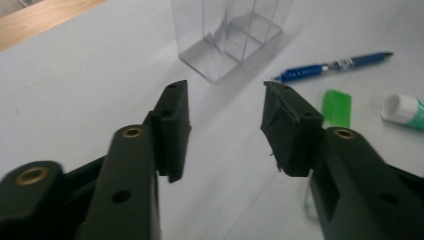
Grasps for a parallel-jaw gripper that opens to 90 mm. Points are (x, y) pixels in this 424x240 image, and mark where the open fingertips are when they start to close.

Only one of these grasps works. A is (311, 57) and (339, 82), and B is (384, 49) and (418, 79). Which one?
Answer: A

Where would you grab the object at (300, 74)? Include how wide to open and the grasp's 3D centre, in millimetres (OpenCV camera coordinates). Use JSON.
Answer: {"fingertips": [[331, 58], [346, 78]], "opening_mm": 31, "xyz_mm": [138, -57, 236]}

